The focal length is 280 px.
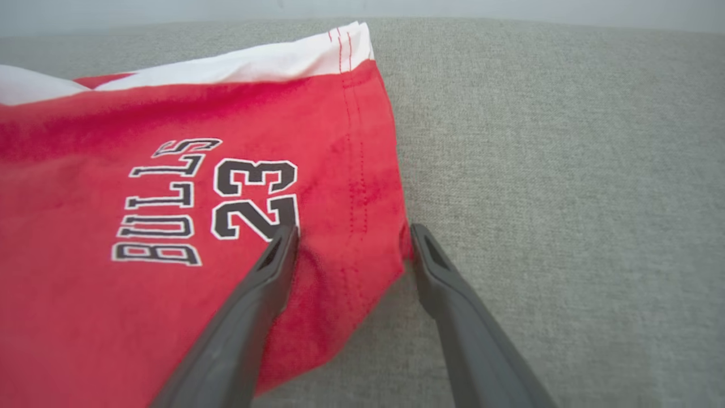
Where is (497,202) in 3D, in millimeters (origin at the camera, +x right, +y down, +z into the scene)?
(55, 0, 113)

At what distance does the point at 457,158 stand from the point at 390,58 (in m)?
0.08

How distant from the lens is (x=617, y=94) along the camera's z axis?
14.0 centimetres

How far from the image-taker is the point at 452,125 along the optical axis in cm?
13.4

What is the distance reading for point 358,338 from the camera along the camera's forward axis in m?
0.09

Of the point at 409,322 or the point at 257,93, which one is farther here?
the point at 257,93

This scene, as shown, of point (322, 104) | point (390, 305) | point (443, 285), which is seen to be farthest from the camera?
point (322, 104)

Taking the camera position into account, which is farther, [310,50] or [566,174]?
[310,50]

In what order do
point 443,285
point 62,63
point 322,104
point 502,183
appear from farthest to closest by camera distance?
point 62,63 → point 322,104 → point 502,183 → point 443,285

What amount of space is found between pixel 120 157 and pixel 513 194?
175 mm

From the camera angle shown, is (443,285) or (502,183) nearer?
(443,285)

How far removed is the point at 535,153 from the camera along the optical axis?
123mm

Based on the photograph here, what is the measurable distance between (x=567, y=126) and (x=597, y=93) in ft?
0.11

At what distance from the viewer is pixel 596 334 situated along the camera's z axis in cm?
9.0

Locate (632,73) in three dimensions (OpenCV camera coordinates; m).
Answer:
(0.153, -0.072, 0.148)

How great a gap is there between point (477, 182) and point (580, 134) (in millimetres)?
60

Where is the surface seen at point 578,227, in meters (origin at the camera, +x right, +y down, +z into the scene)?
(0.085, 0.010, 0.106)

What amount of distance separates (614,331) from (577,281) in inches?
0.75

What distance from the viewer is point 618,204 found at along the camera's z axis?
0.11 meters

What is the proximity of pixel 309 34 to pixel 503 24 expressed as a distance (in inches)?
5.15

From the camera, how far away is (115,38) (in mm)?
195

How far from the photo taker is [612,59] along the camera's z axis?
0.15 meters

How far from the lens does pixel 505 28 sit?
0.583 feet
